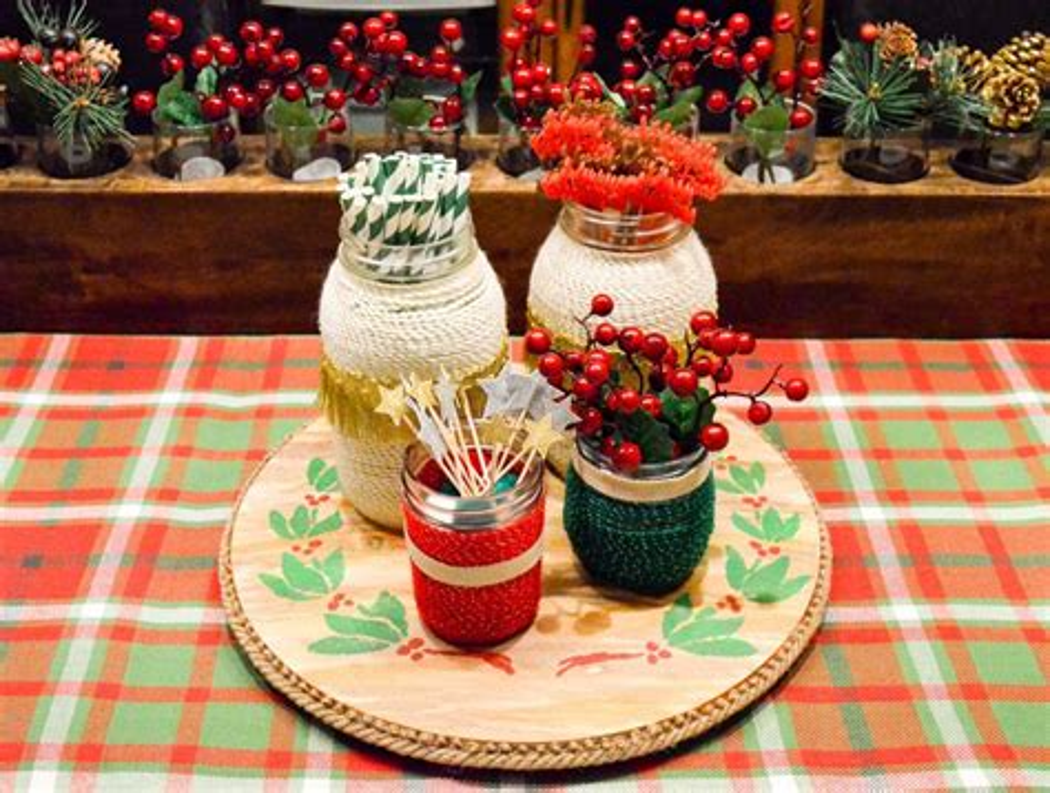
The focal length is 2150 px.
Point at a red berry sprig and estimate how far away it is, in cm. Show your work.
Pixel: (652, 384)
Edges: (539, 371), (805, 397)
Size in pixels = √((805 - 539)² + (397 - 371)²) = 267 px
Actual size ≈ 13.9 cm
Distance from the camera = focal length · actual size / size in pixels = 2150 · 13.9 / 267 = 111.9 cm
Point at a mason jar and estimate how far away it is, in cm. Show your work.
Pixel: (399, 344)
Edges: (346, 497), (468, 215)
Size in pixels = √((468 - 346)² + (497 - 215)²) = 307 px
Actual size ≈ 16.5 cm
Distance from the camera = focal length · actual size / size in pixels = 2150 · 16.5 / 307 = 115.6 cm
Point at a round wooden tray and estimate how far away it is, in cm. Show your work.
Pixel: (543, 674)
Edges: (229, 616), (818, 625)
Size in pixels = √((818 - 229)² + (625 - 616)²) = 589 px
Actual size ≈ 31.5 cm
Distance from the camera = focal length · actual size / size in pixels = 2150 · 31.5 / 589 = 115.0 cm
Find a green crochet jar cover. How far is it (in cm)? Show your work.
Pixel: (639, 537)
Edges: (565, 530), (707, 541)
Size in pixels = √((707 - 565)² + (541 - 530)²) = 142 px
Actual size ≈ 7.6 cm
Distance from the camera = focal length · actual size / size in pixels = 2150 · 7.6 / 142 = 115.1 cm
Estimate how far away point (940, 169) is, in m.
1.460
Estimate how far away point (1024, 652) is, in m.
1.162
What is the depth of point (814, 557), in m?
1.210
